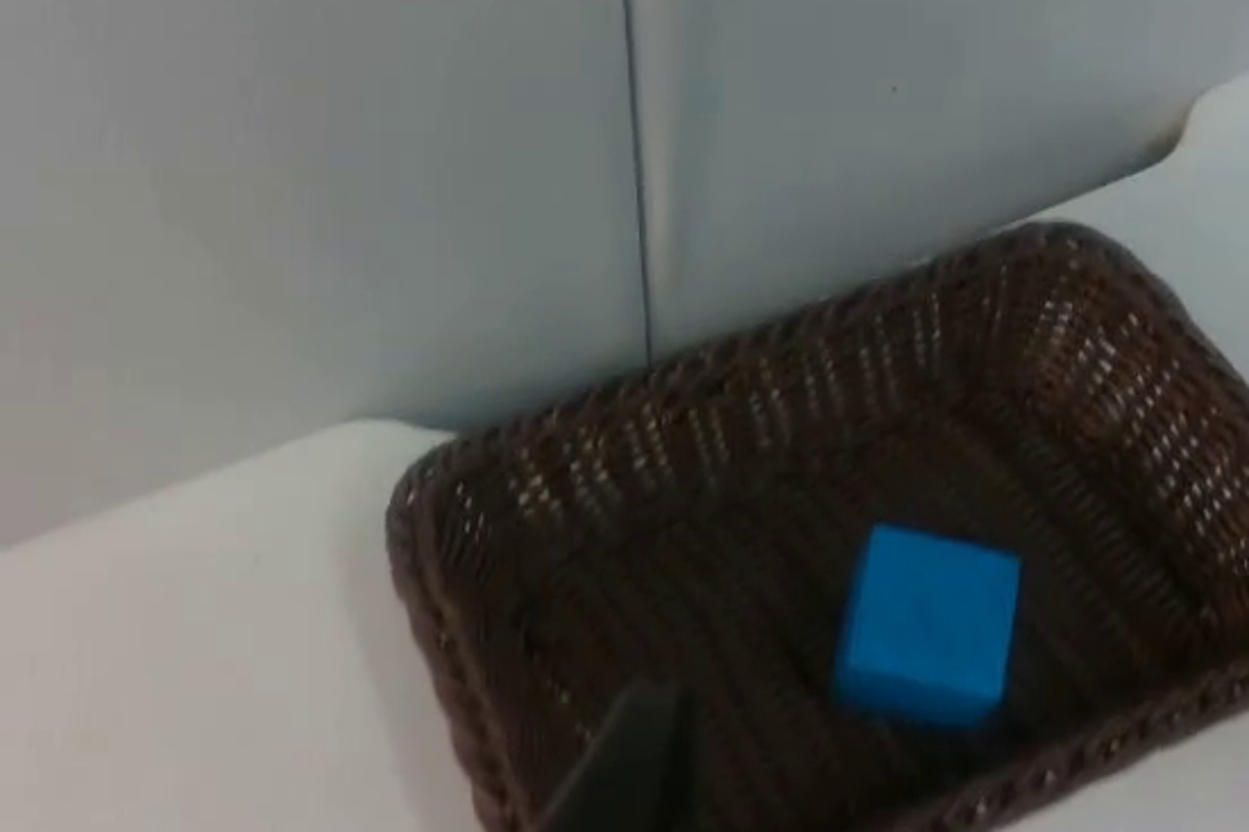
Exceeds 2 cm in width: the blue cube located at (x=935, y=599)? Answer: yes
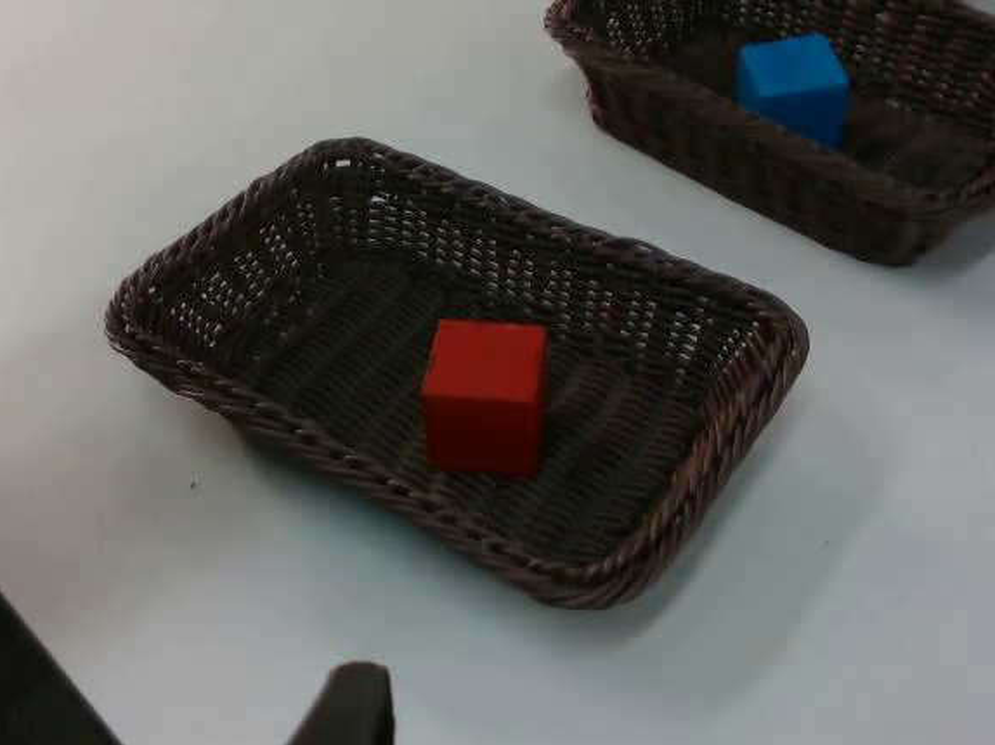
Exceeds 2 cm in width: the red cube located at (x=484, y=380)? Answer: yes
